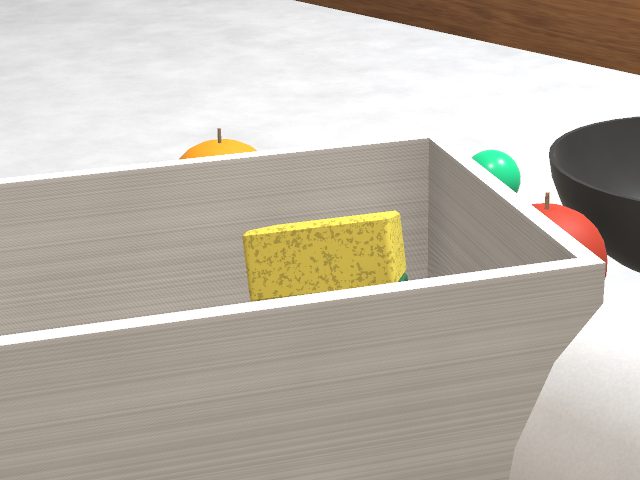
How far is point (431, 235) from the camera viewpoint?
2.395ft

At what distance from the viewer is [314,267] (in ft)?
1.87

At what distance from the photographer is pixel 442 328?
1.754ft

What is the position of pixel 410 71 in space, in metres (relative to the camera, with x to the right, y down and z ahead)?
(0.093, -0.174, 1.332)

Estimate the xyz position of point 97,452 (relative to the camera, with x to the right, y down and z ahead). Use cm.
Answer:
(-8.8, 8.4, 51.1)

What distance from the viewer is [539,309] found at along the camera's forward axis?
54.4cm

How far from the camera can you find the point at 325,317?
518mm

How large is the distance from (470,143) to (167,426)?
0.63 m

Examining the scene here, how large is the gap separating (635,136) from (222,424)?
0.49 metres

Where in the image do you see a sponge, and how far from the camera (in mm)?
[324,255], 570 mm

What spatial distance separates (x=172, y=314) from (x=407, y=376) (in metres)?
0.10

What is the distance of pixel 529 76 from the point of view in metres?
1.30

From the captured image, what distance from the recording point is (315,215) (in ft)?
2.34

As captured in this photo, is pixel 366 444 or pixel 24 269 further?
pixel 24 269

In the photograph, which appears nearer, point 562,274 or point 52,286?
point 562,274

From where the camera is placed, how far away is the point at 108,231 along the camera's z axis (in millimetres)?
683

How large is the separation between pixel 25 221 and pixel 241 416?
20.5 cm
